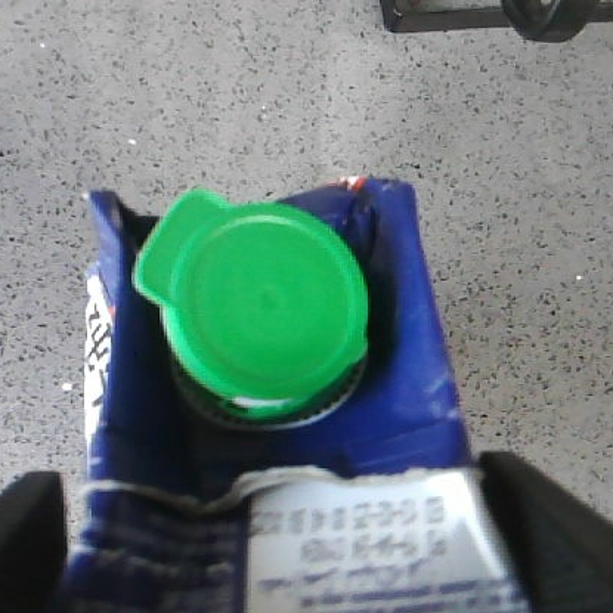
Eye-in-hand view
<question>How wide is the green cap where the fingers would close on it? Reply in plain English.</question>
<answer>About 38 mm, judging by the image.</answer>
